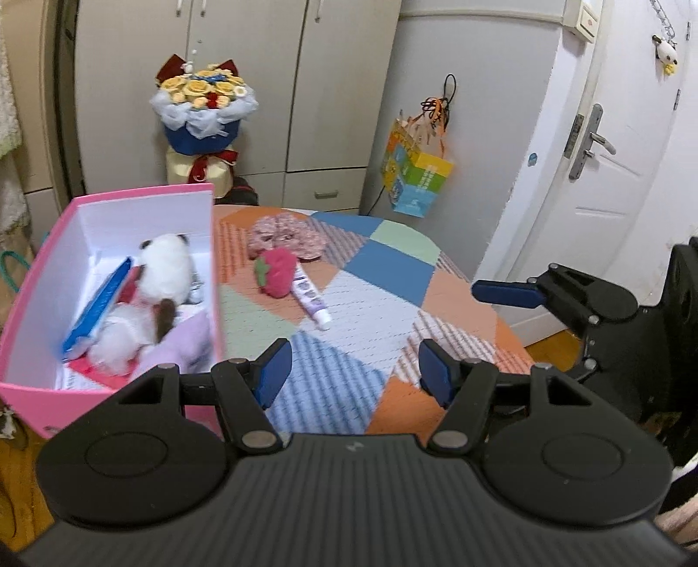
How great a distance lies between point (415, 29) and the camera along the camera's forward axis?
905 mm

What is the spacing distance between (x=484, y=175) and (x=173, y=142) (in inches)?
30.80

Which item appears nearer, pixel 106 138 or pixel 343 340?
pixel 343 340

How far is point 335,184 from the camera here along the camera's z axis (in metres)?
1.258

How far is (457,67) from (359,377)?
0.882 meters

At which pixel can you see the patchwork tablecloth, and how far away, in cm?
(384, 279), 47.9 cm

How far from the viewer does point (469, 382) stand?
0.283 feet

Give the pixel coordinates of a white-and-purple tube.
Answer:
[311,299]

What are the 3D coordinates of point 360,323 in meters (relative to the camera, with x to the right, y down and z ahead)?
(0.012, 0.068, 0.398)

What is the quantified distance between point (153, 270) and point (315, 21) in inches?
36.61

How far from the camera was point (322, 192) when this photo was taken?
1246 millimetres

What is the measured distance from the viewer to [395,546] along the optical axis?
0.034 meters

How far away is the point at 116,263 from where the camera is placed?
377 millimetres

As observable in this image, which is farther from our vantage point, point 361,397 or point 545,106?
point 545,106

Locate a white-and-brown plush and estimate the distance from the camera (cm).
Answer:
(168,266), 31.4 cm

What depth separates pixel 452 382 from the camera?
0.341ft

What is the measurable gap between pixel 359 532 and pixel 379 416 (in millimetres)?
288

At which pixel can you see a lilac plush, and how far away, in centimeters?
[183, 344], 23.4 centimeters

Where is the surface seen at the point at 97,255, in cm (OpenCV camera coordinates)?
(-36.5, -1.8, 36.4)

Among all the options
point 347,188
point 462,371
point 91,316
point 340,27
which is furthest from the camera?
point 347,188

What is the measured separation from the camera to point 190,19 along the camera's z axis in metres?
0.626

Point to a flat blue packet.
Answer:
[98,312]
